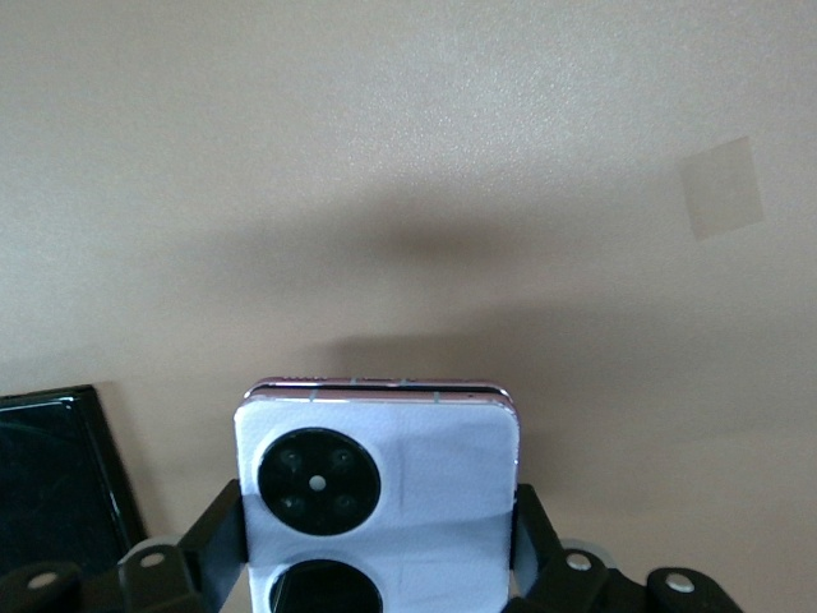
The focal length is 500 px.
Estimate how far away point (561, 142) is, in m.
0.169
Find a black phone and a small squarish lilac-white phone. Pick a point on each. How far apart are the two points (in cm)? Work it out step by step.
Black phone: at (69, 510), depth ~ 21.2 cm
Small squarish lilac-white phone: at (378, 484), depth ~ 12.9 cm
Offset across the image ~ 14.5 cm
Depth offset = 21.2 - 12.9 = 8.3 cm
Distance = sqrt(offset across the image**2 + depth offset**2) = sqrt(14.5**2 + 8.3**2) = 16.7 cm
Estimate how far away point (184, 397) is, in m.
0.206
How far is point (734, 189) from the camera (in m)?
0.169
